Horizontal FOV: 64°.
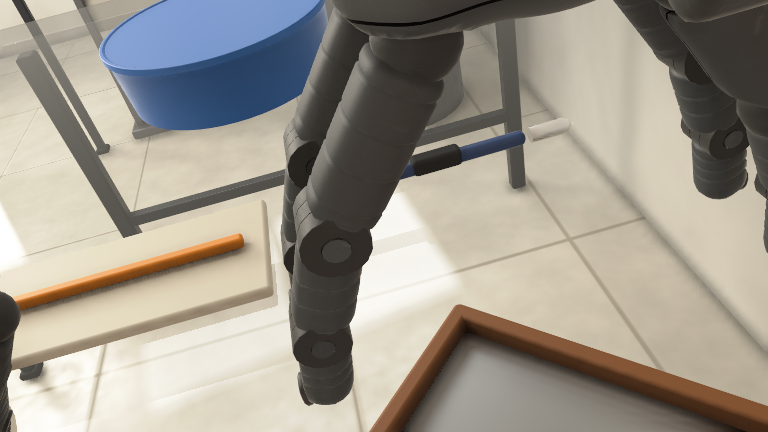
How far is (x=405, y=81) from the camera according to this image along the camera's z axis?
0.402 ft

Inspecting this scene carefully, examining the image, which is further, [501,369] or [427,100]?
[501,369]

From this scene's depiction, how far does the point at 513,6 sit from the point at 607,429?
1.013 feet

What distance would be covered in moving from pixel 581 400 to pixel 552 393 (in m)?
0.02

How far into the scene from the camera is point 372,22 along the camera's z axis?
115 mm

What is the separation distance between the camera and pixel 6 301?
8.51 inches

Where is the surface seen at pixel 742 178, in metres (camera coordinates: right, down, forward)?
(0.122, -0.013, 0.211)

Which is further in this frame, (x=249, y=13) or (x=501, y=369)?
(x=249, y=13)

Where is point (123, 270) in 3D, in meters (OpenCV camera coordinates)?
(-0.226, 0.047, 0.538)

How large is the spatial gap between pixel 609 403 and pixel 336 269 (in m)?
0.28

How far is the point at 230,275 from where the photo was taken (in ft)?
1.71

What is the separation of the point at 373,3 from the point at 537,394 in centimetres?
32.4

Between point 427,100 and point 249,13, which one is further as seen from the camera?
point 249,13

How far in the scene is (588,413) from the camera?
36.7 centimetres

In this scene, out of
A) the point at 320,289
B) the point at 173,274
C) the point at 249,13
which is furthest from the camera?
the point at 249,13

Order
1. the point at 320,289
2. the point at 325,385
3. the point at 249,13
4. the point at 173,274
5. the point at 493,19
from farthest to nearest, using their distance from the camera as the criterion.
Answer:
the point at 249,13 > the point at 173,274 > the point at 325,385 > the point at 320,289 > the point at 493,19

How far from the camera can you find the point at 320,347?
16.3 centimetres

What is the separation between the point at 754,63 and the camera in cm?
13.6

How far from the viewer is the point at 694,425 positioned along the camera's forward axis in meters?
0.35

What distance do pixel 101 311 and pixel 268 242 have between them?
0.15 metres

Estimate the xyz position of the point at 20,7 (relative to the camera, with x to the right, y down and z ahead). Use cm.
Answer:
(-120.1, -68.9, 204.7)

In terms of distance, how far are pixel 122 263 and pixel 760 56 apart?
541 mm

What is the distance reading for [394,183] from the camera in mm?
140
